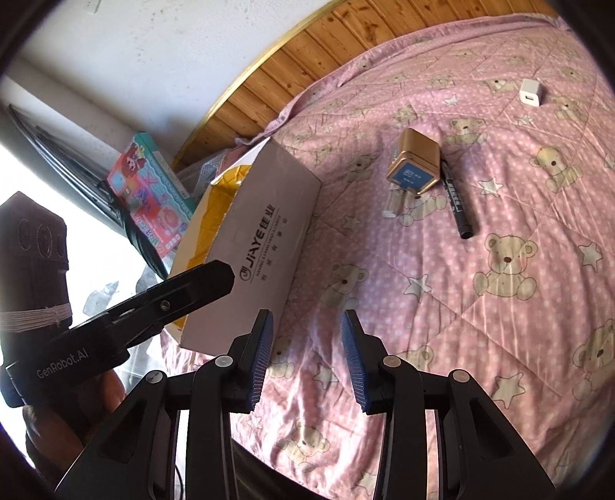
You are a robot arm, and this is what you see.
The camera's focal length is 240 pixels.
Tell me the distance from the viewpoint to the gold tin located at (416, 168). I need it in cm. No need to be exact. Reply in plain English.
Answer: Roughly 21 centimetres.
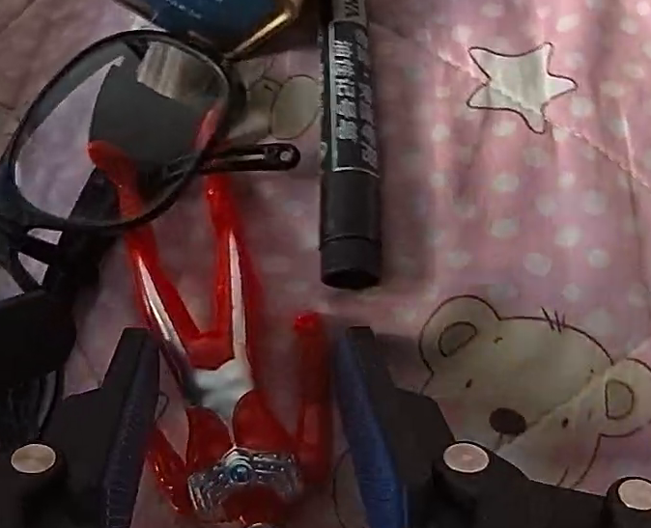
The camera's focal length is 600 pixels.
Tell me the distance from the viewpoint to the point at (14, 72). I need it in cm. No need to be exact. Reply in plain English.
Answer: Roughly 20 centimetres.
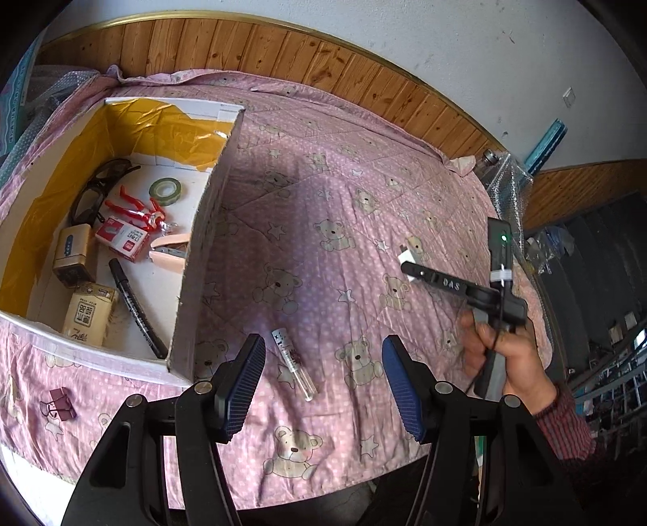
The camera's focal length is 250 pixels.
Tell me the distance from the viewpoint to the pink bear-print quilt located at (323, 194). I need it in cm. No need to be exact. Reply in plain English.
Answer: Roughly 41 centimetres.
